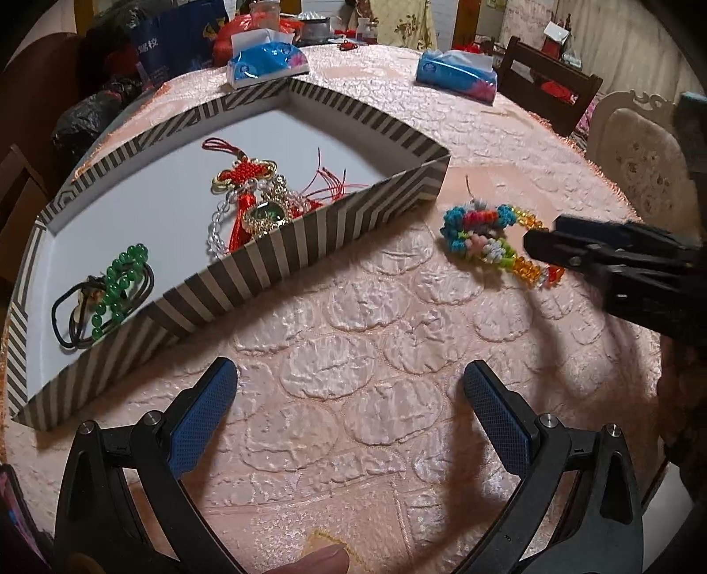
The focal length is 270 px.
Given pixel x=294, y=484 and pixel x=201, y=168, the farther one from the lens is pixel x=201, y=168.
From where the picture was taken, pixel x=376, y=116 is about 7 in away.
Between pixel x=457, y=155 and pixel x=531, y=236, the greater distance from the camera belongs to pixel x=457, y=155.
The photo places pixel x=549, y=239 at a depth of 4 in.
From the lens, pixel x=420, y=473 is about 4 in away.
